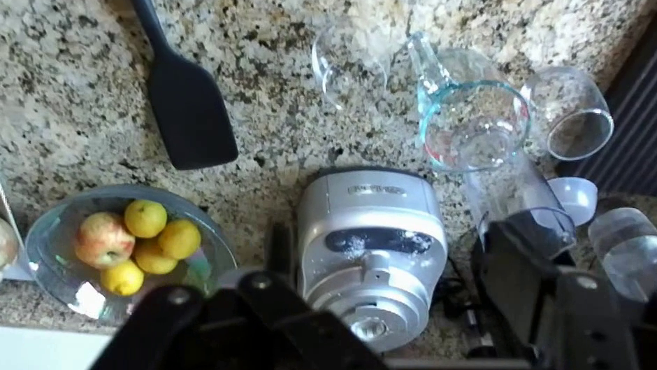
(1) Say the depth of point <321, 79>. No need to be exact. Write numbers in words.
Solution: sixty-four centimetres
(2) What depth would a depth sensor at the camera report for the black spatula at pixel <191, 110>? No need to be exact. Write numbers in words.
Solution: sixty-five centimetres
(3) Say the depth of the silver appliance at pixel <373, 258>. No need to be exact. Write numbers in words.
Solution: sixty-six centimetres
(4) Camera-to-point <612, 338> range? No need to be exact. Write numbers in words.
Solution: ten centimetres
(5) Point <238, 363> is it farther from camera than point <303, 264>?
Solution: no
(6) Point <477, 136> closer than 30 centimetres to the lens?
Solution: no
(7) Estimate how far from the lens point <337, 191> is. No need to be exact. Write numbers in words.
Solution: sixty-nine centimetres
(8) Tell me the distance from the viewpoint to point <29, 163>. No need to be exact. Write numbers in words.
Solution: seventy-one centimetres
